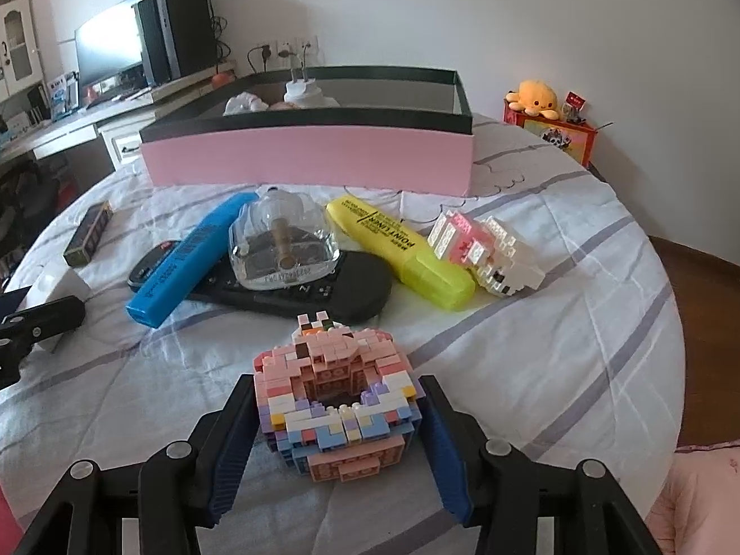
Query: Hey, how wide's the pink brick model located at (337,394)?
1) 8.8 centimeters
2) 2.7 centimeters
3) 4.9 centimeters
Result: 3
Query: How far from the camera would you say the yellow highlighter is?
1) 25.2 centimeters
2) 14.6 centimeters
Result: 2
